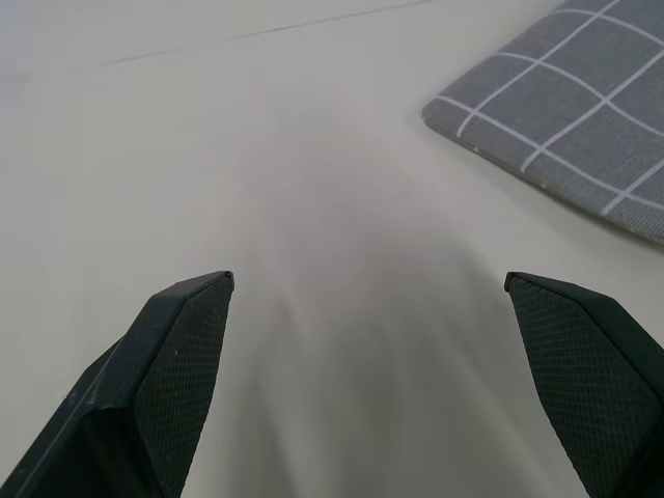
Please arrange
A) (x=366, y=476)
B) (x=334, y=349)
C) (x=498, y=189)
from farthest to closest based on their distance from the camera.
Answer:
(x=498, y=189) > (x=334, y=349) > (x=366, y=476)

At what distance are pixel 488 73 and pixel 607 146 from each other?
2.64 inches

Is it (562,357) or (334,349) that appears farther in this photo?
(334,349)

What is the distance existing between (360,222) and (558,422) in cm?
9.8

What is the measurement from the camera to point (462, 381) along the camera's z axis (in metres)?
0.12

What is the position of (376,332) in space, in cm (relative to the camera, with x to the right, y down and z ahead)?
(1.5, 2.6, 13.2)

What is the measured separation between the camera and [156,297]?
7.5 centimetres

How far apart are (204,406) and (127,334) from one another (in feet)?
0.08

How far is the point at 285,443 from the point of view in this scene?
0.375 feet

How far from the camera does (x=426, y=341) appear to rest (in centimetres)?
12.8

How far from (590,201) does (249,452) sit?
13.9 centimetres

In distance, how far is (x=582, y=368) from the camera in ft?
0.23

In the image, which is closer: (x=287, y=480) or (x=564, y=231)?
(x=287, y=480)

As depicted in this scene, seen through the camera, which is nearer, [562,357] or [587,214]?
[562,357]

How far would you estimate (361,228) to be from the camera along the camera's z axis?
15.7cm

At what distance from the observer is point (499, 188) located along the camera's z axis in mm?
166

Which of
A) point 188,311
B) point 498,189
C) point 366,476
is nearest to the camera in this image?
point 188,311

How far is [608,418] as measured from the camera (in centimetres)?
6.5

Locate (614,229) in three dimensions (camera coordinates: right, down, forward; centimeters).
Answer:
(10.3, -0.8, 14.8)

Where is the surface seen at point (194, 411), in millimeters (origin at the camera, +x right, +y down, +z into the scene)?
(-26, 30, 77)

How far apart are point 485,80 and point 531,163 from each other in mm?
58

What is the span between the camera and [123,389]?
58mm

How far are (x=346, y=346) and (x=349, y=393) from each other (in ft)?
0.05
